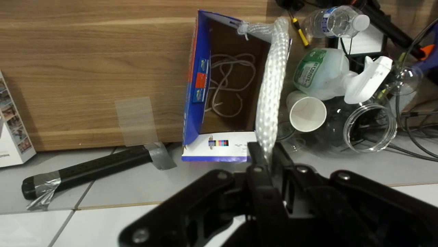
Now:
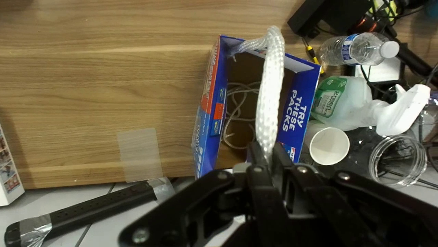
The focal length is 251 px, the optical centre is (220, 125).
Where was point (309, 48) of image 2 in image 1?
[294, 20]
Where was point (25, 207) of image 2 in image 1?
[38, 166]
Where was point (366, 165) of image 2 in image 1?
[341, 132]
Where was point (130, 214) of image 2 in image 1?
[129, 173]
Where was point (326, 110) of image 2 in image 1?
[306, 80]
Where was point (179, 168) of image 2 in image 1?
[173, 134]
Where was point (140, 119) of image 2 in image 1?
[135, 89]
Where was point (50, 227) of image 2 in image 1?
[59, 181]
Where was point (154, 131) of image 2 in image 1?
[149, 100]
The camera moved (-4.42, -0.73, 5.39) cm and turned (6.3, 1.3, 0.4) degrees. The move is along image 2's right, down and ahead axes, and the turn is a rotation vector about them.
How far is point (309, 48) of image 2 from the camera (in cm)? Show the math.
Match in image 1: (294, 20)
Lens distortion: small
With the camera's turn undone = (294, 20) rotated by (-6.3, -1.3, -0.4) degrees = (285, 51)
Shift in x = 285 − 309 = -24 px
Pixels from centre = 285 − 220 = 65 px
Depth = (focal length × move right − pixels from centre × move ahead) / shift = (251 × (-4.42) − 65 × 5.39) / (-24) = (-1109.42 − 350.35) / (-24) = -1459.77 / (-24) = 60.8 cm
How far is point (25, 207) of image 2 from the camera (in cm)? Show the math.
Match in image 1: (38, 166)
Lens distortion: small
With the camera's turn undone = (38, 166) rotated by (-6.3, -1.3, -0.4) degrees = (25, 197)
Shift in y = 197 − 207 = -10 px
Pixels from centre = 197 − 125 = 72 px
Depth = (focal length × move down − pixels from centre × move ahead) / shift = (251 × (-0.73) − 72 × 5.39) / (-10) = (-183.23 − 388.08) / (-10) = -571.31 / (-10) = 57.1 cm
